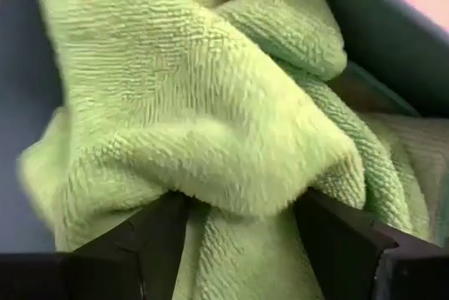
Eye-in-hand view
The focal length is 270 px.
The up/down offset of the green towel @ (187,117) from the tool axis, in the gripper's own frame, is 34 mm up.
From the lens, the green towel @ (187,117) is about 88 mm away.
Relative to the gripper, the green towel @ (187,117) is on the left.
